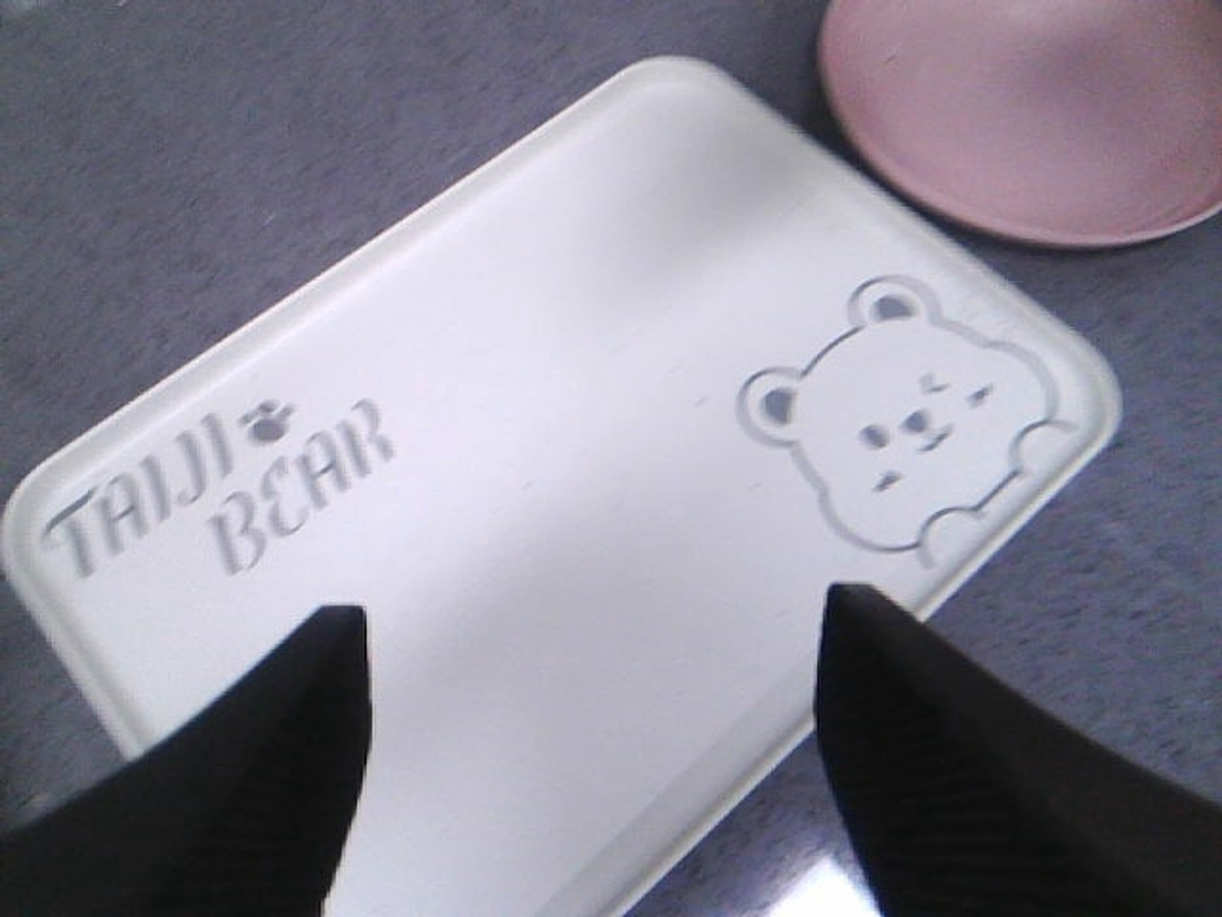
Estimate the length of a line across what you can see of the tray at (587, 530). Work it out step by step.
Physical span ≈ 26.8 cm
Edges: (333, 268), (795, 743)
Span in the image = √((795 - 333)² + (743 - 268)²) = 663 px
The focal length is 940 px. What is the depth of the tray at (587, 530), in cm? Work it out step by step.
Depth = focal length · physical span / span in the image = 940 · 26.8 / 663 = 38.0 cm
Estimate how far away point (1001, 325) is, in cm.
39.5
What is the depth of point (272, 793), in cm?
8.5
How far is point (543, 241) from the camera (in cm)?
42.2
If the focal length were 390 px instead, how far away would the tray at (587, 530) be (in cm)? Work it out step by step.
Depth = focal length · physical span / span in the image = 390 · 26.8 / 663 = 15.8 cm
